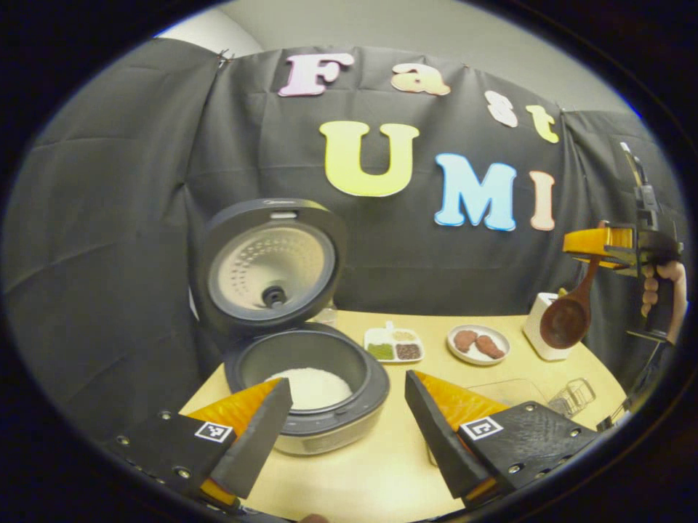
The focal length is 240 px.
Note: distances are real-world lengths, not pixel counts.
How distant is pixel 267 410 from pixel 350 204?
79.6 centimetres

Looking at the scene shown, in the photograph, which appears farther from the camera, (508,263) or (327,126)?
(508,263)

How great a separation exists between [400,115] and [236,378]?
1.03 m

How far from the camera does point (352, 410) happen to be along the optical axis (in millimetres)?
247

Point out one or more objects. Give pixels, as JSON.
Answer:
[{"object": "rice cooker", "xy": [305, 407]}, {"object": "wooden table", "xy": [389, 465]}, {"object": "clear container", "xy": [507, 392]}, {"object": "dark wooden spoon", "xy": [567, 316]}]

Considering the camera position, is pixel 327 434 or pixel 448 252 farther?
pixel 448 252

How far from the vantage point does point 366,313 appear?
0.86 m

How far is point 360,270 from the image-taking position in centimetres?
88.6

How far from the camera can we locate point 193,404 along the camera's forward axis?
0.33 meters

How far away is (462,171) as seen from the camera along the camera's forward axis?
0.77m

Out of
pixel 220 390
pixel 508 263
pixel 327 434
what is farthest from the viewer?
pixel 508 263

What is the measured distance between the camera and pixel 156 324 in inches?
23.10

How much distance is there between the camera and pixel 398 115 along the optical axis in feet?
2.36

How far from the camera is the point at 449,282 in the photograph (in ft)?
2.92

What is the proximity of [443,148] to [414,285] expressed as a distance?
2.090 feet

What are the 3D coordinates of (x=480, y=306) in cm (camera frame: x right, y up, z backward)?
(60.3, -23.2, -91.9)

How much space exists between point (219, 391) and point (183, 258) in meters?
0.60

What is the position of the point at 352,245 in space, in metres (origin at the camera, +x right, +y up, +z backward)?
(0.012, 0.066, -0.859)
